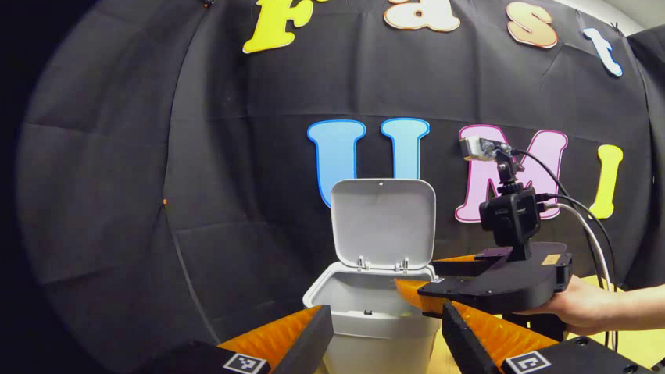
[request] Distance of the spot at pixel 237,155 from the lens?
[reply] 74.6 cm.
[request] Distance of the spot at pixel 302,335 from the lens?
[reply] 10.4 cm.
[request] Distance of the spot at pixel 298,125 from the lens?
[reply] 69.5 cm.
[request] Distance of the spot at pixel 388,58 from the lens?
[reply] 61.6 cm.
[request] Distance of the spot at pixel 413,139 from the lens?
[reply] 63.4 cm.
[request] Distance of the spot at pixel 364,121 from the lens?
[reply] 65.8 cm.
